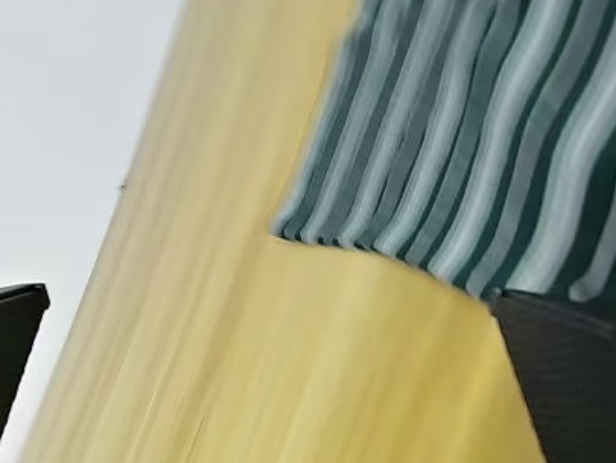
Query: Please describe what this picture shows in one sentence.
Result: A green, grey and white striped item that appears to be fabric lies on a yellowish, wood-like surface, with dark gripper parts visible at the left and right edges.
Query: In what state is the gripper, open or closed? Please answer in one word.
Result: Open
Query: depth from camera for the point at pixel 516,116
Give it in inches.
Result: 8.7in
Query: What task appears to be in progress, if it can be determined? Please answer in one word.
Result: Unclear
